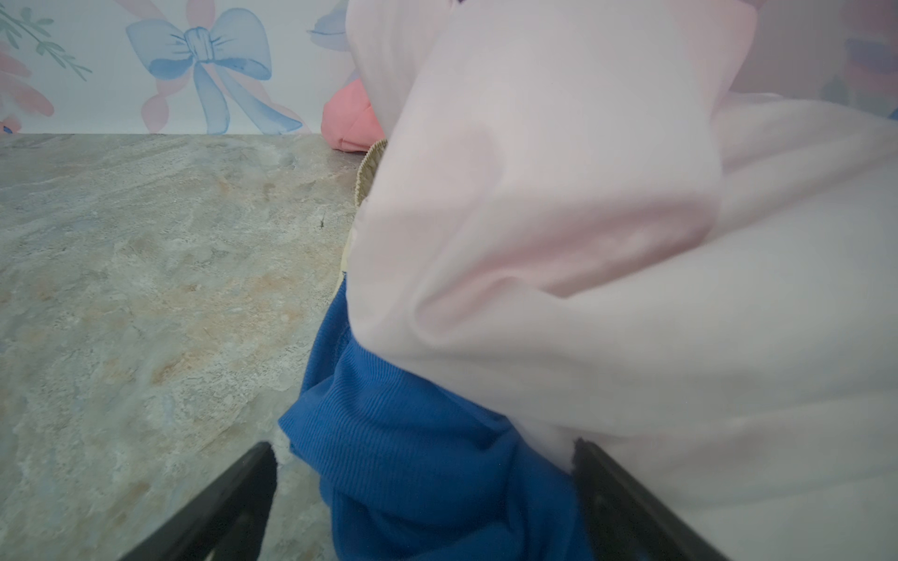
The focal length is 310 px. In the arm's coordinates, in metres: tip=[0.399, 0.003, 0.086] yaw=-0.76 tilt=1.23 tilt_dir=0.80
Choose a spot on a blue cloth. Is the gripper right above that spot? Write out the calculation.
Blue cloth: at (438, 487)
Spot straight below the gripper: (423, 483)
Gap right in the image ≈ 0.005 m
Gap up in the image ≈ -0.001 m
Image right, in the arm's axes = (cos(yaw), sin(yaw)) = (cos(-0.76), sin(-0.76)) = (0.725, -0.689)
Image up, in the arm's axes = (-sin(yaw), cos(yaw)) = (0.689, 0.725)
Move = gap right × image right + gap up × image up = 0.005 × (0.725, -0.689) + (-0.001) × (0.689, 0.725) = (0.003, -0.004) m
Goal = tip + move = (0.399, 0.003) + (0.003, -0.004) = (0.402, -0.001) m
Length of the move = √(0.003² + (-0.004)²) = 0.005 m
Lined up (within 0.02 m)? 0.005 < 0.02, so yes
